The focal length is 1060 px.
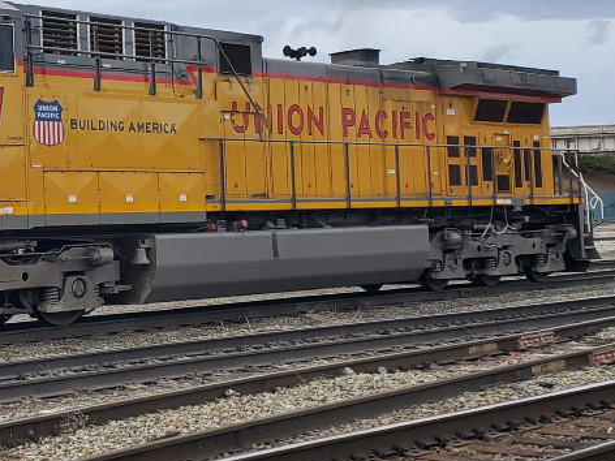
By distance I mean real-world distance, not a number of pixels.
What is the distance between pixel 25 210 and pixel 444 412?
17.2ft

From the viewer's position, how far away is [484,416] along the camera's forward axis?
708 centimetres

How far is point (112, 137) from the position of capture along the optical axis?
39.0 feet

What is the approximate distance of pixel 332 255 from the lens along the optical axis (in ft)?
46.3

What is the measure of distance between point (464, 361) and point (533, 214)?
28.3 feet

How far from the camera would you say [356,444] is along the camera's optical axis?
6260mm

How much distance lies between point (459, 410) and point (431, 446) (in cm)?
111

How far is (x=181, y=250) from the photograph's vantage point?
12.2 meters

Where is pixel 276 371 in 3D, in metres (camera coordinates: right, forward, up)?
(-0.27, 9.18, -1.21)

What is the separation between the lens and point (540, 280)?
18.2m

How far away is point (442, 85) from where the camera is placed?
659 inches

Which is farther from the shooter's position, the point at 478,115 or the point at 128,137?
the point at 478,115

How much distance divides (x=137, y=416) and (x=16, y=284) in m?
3.91

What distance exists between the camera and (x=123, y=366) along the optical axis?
9.55 m

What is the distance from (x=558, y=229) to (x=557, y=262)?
0.55 meters

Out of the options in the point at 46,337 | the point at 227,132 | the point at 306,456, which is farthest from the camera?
the point at 227,132

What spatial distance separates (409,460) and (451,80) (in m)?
11.1

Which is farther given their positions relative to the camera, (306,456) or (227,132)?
(227,132)

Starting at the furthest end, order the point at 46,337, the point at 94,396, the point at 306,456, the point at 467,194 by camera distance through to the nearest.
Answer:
the point at 467,194 > the point at 46,337 > the point at 94,396 > the point at 306,456

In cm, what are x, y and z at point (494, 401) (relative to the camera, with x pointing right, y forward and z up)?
(139, 824, -129)

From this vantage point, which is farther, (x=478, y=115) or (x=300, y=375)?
(x=478, y=115)

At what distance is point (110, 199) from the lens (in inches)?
466

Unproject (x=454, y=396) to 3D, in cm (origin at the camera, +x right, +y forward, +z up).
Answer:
(112, 844, -129)
